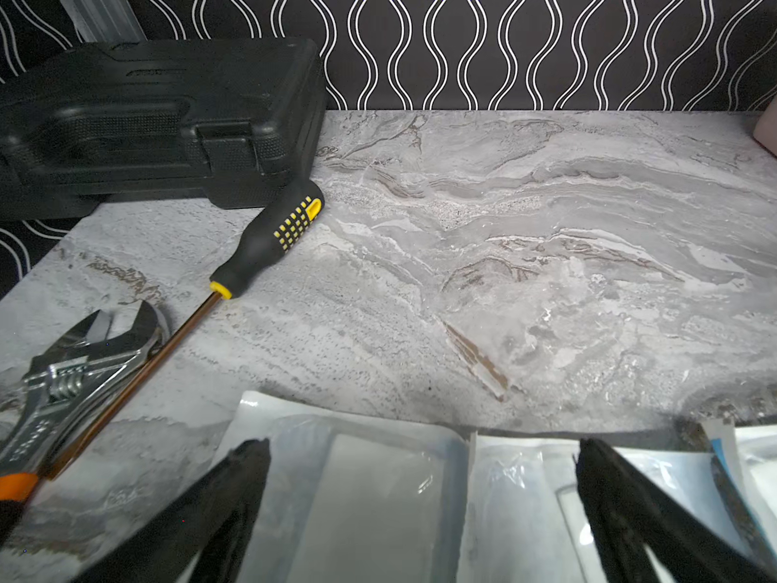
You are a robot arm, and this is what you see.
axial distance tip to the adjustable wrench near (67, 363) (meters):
0.061
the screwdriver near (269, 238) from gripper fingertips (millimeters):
166
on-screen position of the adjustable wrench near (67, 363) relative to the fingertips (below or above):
above
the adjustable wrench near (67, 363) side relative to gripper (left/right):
left
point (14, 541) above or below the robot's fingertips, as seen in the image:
below
